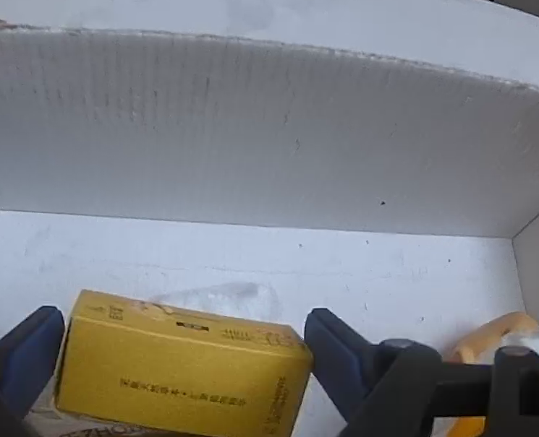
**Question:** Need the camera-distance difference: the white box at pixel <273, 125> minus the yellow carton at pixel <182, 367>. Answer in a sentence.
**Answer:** The white box at pixel <273, 125> is more remote from the camera than the yellow carton at pixel <182, 367> by 0.060 m.

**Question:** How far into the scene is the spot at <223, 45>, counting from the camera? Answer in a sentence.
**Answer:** From the lens, the spot at <223, 45> is about 0.164 m away.

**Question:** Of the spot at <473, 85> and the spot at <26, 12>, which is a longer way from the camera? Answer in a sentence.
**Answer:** Ranking the spot at <473, 85> and the spot at <26, 12> by depth, the farther comes out as the spot at <26, 12>.

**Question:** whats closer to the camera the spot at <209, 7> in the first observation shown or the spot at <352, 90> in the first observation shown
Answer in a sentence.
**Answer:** Comparing the spot at <209, 7> in the first observation shown with the spot at <352, 90> in the first observation shown, the nearer to the camera is the spot at <352, 90> in the first observation shown.

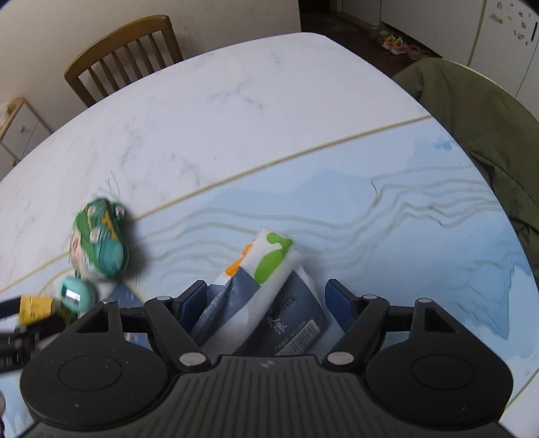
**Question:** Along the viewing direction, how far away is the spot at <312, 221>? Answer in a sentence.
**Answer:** The distance from the camera to the spot at <312, 221> comes out to 0.188 m.

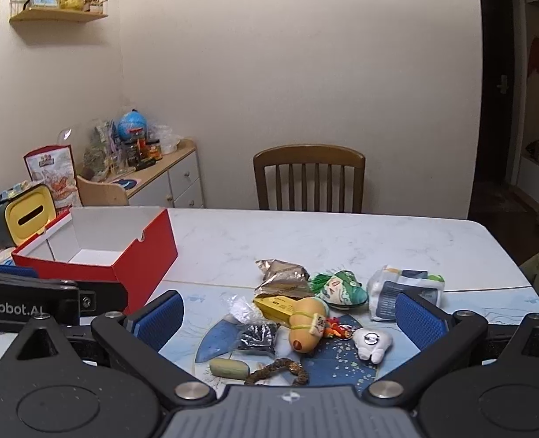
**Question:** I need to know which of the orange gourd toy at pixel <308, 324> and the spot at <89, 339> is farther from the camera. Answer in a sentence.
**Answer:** In terms of distance to the camera, between the orange gourd toy at pixel <308, 324> and the spot at <89, 339> the larger belongs to the orange gourd toy at pixel <308, 324>.

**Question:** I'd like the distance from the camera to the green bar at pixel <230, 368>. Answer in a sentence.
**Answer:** In camera coordinates, the green bar at pixel <230, 368> has a depth of 0.380 m.

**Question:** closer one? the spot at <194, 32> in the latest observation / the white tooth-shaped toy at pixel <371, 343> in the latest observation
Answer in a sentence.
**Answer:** Looking at the spot at <194, 32> in the latest observation and the white tooth-shaped toy at pixel <371, 343> in the latest observation, the camera sits closer to the white tooth-shaped toy at pixel <371, 343> in the latest observation.

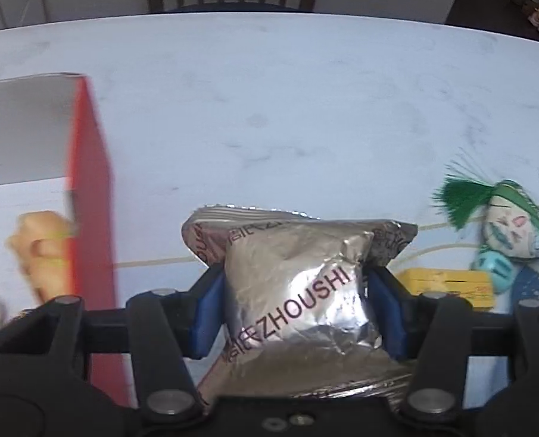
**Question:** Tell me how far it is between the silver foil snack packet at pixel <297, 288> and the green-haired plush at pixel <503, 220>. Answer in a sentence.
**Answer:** The silver foil snack packet at pixel <297, 288> and the green-haired plush at pixel <503, 220> sit about 0.277 m from each other.

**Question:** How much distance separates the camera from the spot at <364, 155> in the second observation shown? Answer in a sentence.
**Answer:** The distance from the camera to the spot at <364, 155> in the second observation shown is 0.209 m.

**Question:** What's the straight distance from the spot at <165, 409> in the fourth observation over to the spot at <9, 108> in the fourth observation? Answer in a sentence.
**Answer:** The direct distance between the spot at <165, 409> in the fourth observation and the spot at <9, 108> in the fourth observation works out to 0.290 m.

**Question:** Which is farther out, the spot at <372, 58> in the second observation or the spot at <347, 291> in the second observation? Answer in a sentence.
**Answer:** Of the spot at <372, 58> in the second observation and the spot at <347, 291> in the second observation, the one sitting further away is the spot at <372, 58> in the second observation.

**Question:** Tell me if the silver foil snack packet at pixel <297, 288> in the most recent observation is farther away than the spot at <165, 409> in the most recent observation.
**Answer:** yes

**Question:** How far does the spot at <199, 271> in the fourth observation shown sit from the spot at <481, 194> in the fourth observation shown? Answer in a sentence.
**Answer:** The real-world distance between the spot at <481, 194> in the fourth observation shown and the spot at <199, 271> in the fourth observation shown is approximately 0.262 m.

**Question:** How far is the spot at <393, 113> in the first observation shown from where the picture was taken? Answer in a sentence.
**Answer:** Measured from the camera, the spot at <393, 113> in the first observation shown is 0.195 m away.

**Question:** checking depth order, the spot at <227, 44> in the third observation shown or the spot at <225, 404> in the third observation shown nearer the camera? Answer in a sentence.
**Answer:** Of the spot at <227, 44> in the third observation shown and the spot at <225, 404> in the third observation shown, the camera is closer to the spot at <225, 404> in the third observation shown.

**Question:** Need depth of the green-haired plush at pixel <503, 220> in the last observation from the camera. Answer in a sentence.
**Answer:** The photo places the green-haired plush at pixel <503, 220> in the last observation at a depth of 0.335 m.

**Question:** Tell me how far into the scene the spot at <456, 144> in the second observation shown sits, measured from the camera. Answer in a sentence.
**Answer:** Measured from the camera, the spot at <456, 144> in the second observation shown is 0.202 m away.

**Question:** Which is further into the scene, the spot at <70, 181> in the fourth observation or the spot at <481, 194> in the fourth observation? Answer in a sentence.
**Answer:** Between the spot at <70, 181> in the fourth observation and the spot at <481, 194> in the fourth observation, the greater distance from the camera belongs to the spot at <481, 194> in the fourth observation.

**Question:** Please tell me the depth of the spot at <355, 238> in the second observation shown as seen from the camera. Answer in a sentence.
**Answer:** The distance from the camera to the spot at <355, 238> in the second observation shown is 0.177 m.

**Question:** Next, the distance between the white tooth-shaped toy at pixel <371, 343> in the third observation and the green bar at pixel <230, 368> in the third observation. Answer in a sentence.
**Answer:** A string stretched from the white tooth-shaped toy at pixel <371, 343> in the third observation to the green bar at pixel <230, 368> in the third observation would measure 0.182 m.

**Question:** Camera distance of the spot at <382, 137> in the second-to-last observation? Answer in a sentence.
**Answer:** The estimated depth of the spot at <382, 137> in the second-to-last observation from the camera is 1.318 m.

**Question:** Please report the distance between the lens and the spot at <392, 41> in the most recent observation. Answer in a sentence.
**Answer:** From where the picture was taken, the spot at <392, 41> in the most recent observation is about 0.498 m away.

